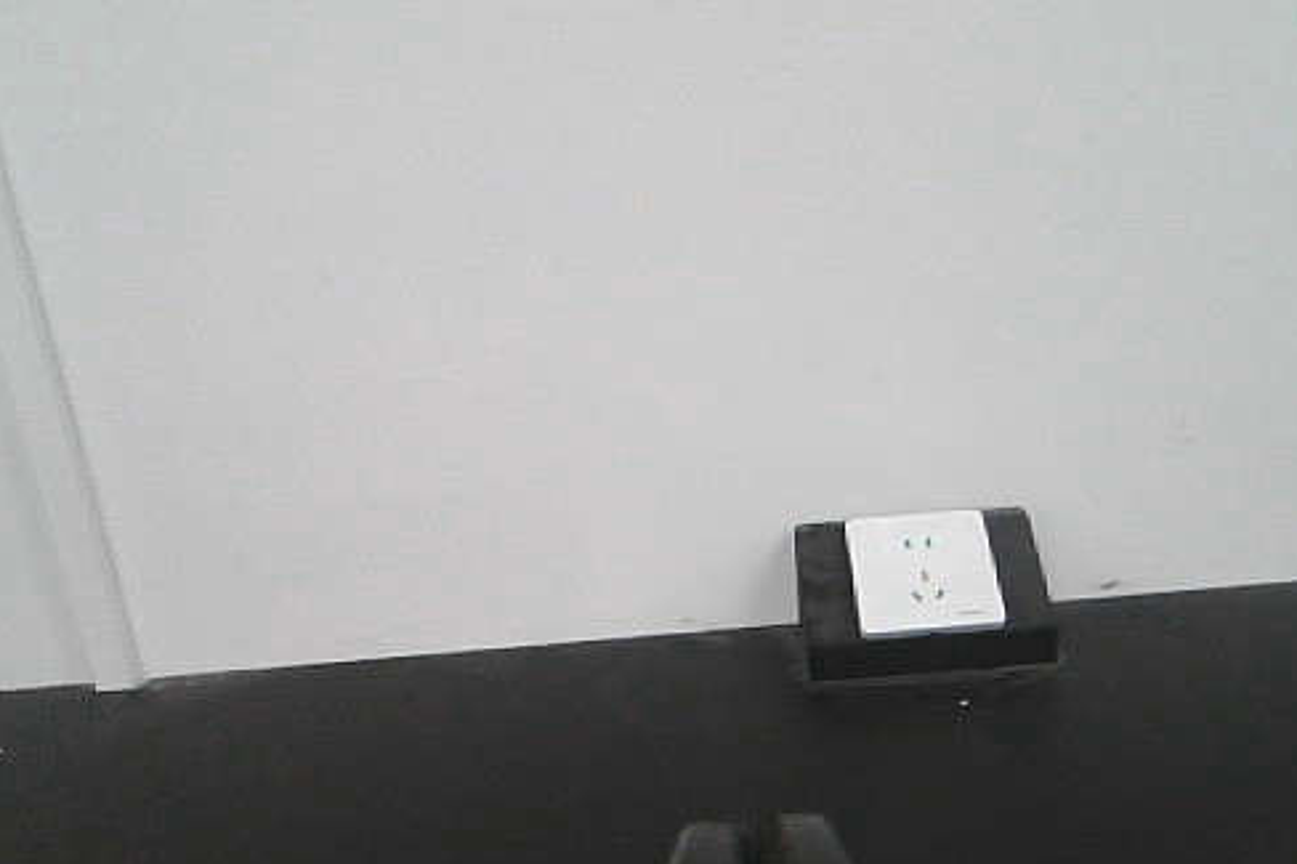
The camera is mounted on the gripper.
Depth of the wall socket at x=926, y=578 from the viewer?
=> 77.7 centimeters
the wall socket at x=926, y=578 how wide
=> 8.4 centimeters
